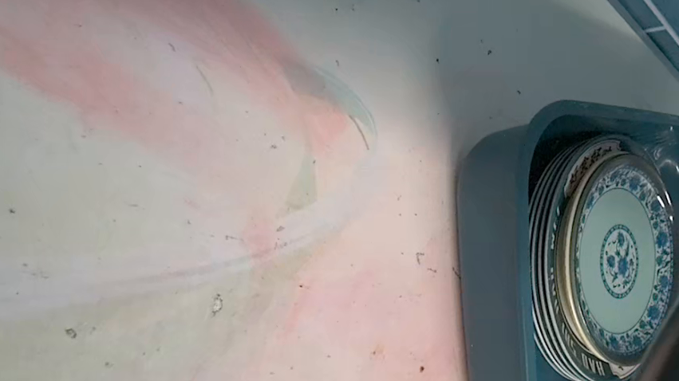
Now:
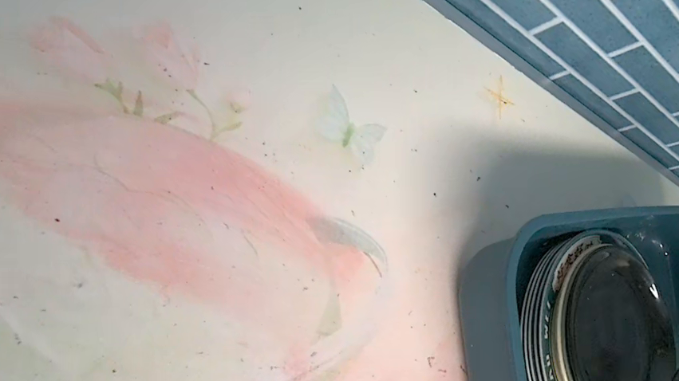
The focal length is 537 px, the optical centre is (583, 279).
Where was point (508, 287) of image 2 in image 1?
[519, 181]
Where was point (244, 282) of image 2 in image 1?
[194, 125]
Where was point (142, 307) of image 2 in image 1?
[52, 133]
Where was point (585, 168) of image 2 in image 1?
[608, 64]
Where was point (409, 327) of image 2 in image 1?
[398, 213]
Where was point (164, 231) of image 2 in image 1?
[84, 38]
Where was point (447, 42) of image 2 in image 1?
out of view
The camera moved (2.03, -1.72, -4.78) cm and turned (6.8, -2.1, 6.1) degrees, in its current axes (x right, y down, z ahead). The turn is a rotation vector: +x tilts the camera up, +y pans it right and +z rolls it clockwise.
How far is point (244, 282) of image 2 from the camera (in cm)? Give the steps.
Same point in image 1: (194, 125)
Lens distortion: small, but non-square pixels can throw off triangulation
Depth by eye ≈ 27.8 cm
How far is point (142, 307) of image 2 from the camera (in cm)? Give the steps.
Same point in image 1: (52, 133)
Lens distortion: small
With the camera's turn undone = (52, 133) rotated by (-6.8, 2.1, -6.1) degrees = (90, 256)
Parallax in x = 90 - 142 = -52 px
Pixels from centre = 90 - 583 = -493 px
Depth = (focal length · move right - pixels from centre · move ahead) / parallax = (537 · 2.03 - (-493) · (-4.78)) / (-52) = (1090.11 - 2356.54) / (-52) = -1266.43 / (-52) = 24.4 cm
